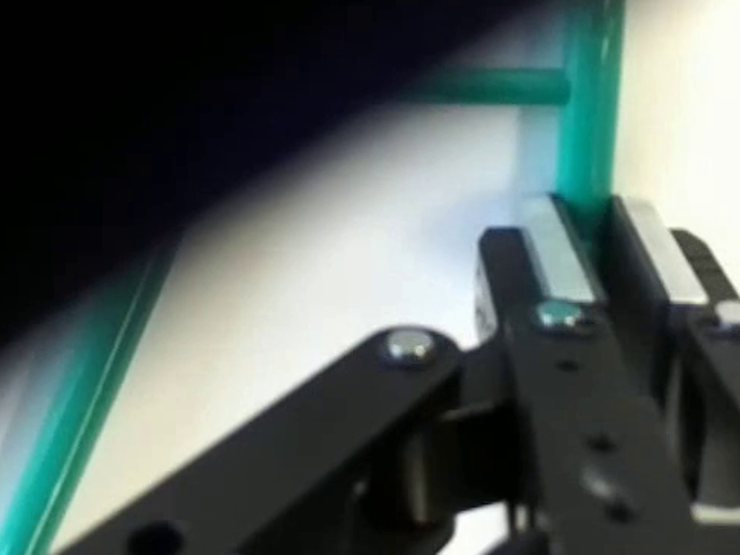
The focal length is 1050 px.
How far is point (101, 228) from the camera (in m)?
0.16
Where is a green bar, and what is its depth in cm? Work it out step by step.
Location: (467, 84)
Edges: (415, 87), (569, 87)
Size in pixels = 569 − 415 = 154 px
Actual size ≈ 2.3 cm
Depth = focal length × actual size / size in pixels = 1050 × 2.3 / 154 = 15.7 cm
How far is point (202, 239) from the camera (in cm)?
16.5
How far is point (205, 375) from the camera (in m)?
0.17
